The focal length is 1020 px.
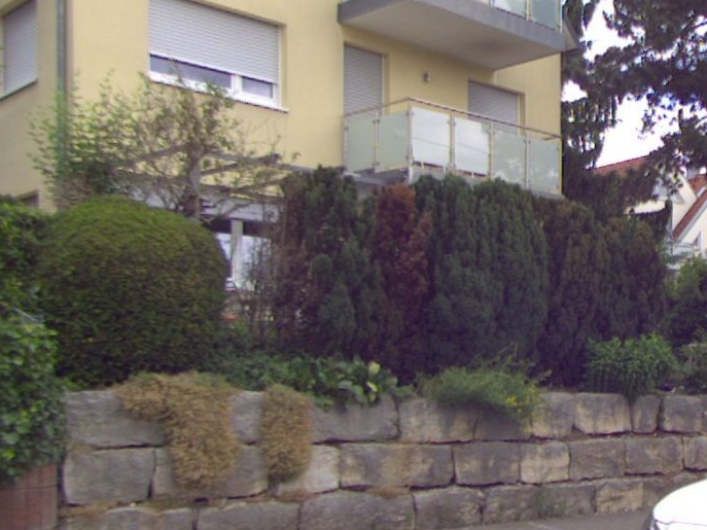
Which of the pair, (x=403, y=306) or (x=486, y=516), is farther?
(x=403, y=306)

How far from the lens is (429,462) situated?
30.9 feet

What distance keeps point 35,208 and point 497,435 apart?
4.43 metres

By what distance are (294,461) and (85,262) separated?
2190 mm

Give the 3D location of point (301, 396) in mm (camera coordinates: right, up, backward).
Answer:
(-427, -1072, -8837)

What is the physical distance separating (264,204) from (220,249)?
0.92 meters

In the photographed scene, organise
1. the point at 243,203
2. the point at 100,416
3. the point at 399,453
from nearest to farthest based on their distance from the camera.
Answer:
1. the point at 100,416
2. the point at 399,453
3. the point at 243,203

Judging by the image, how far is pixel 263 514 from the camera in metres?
8.51

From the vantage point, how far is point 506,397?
31.2ft

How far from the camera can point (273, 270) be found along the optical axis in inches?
376

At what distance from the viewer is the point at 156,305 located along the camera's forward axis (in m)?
8.50

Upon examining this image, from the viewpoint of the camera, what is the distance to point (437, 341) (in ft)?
32.6

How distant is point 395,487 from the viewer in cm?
912

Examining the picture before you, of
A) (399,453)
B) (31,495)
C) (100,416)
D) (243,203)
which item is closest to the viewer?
(31,495)

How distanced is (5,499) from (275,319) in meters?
2.70

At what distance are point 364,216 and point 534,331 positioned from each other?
2177 mm

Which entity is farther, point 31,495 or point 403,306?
point 403,306

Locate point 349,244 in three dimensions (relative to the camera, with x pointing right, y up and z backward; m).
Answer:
(-0.02, 0.17, -9.33)

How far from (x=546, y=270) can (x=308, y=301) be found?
2.59 m

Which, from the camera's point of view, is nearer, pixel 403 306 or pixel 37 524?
pixel 37 524

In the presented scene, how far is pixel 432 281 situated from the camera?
32.7 ft

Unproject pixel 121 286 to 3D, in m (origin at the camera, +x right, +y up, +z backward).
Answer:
(-1.72, -0.18, -8.41)

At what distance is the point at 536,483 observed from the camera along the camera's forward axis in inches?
390
